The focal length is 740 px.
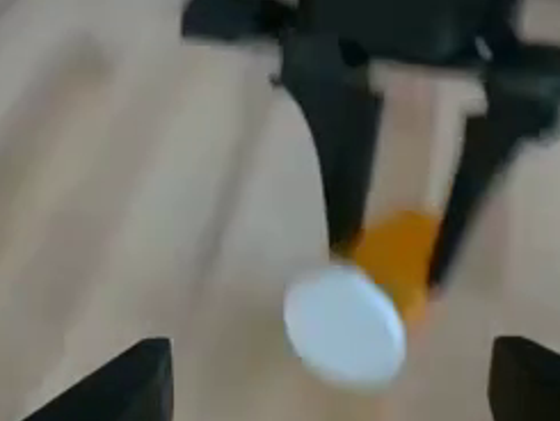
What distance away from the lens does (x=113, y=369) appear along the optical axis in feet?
0.30

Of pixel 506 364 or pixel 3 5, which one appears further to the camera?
pixel 3 5

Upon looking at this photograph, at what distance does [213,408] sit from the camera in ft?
0.94

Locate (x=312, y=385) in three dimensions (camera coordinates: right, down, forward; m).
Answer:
(0.013, 0.071, 0.297)

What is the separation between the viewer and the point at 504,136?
9.62 inches

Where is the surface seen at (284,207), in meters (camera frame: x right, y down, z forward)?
(0.002, -0.001, 0.357)

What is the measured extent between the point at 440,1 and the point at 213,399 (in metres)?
0.17

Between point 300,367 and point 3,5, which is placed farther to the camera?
point 3,5

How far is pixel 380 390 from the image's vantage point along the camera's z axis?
0.30 metres

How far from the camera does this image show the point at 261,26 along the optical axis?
271 mm

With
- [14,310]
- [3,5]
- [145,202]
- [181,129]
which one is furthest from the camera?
[3,5]

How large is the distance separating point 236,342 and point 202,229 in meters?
0.06

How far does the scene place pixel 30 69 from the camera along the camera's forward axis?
39.2 centimetres

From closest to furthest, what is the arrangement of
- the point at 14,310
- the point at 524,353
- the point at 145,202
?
the point at 524,353, the point at 14,310, the point at 145,202

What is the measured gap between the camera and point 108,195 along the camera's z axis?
1.132 ft

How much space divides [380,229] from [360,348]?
54 millimetres

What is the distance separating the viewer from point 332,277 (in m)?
0.26

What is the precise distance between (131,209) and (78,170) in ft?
0.11

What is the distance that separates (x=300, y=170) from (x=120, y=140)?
0.09m

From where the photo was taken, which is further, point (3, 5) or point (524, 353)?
point (3, 5)

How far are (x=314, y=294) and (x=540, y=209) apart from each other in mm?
169

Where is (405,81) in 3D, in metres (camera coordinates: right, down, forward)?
(0.072, -0.074, 0.431)

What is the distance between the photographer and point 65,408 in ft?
0.26
